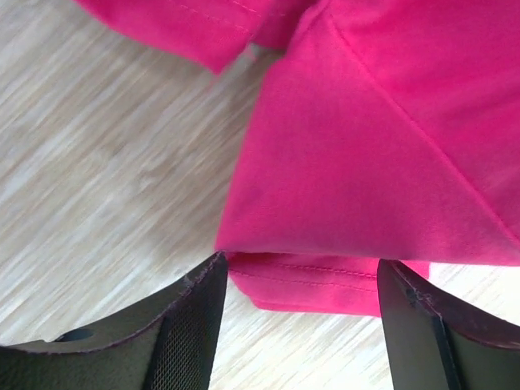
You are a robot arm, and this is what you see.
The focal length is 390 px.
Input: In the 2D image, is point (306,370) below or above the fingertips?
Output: below
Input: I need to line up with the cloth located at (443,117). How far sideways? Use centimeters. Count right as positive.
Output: 5.2
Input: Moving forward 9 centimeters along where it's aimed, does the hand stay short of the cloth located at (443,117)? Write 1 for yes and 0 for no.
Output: 0
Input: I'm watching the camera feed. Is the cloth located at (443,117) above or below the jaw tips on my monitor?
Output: above
